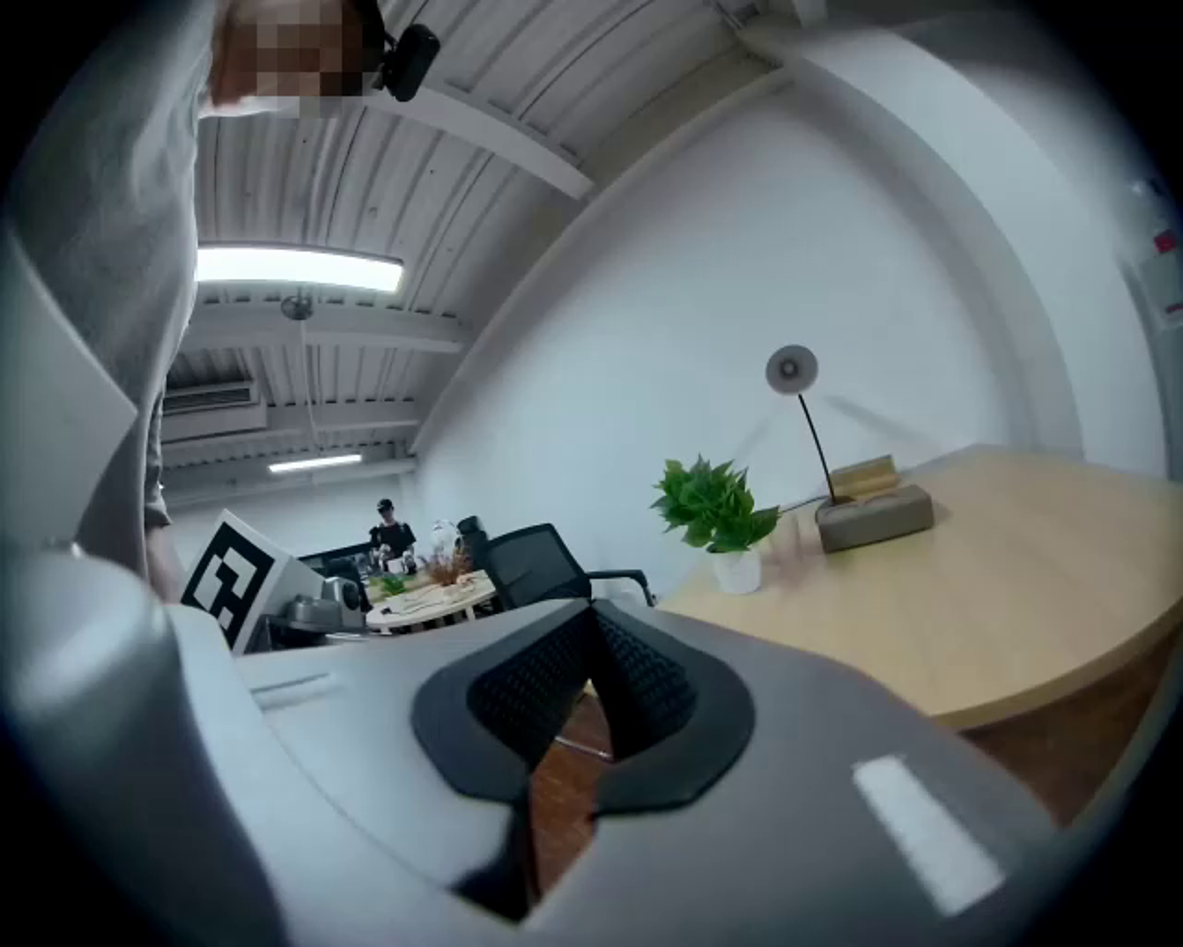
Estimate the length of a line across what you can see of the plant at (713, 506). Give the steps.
Actual size ≈ 16.2 cm
Edges: (694, 546), (732, 470)
Size in the image = sqrt((732 - 694)^2 + (546 - 470)^2) = 85 px
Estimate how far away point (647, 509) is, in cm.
137.6
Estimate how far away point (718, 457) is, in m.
1.124
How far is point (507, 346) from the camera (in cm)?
195.8
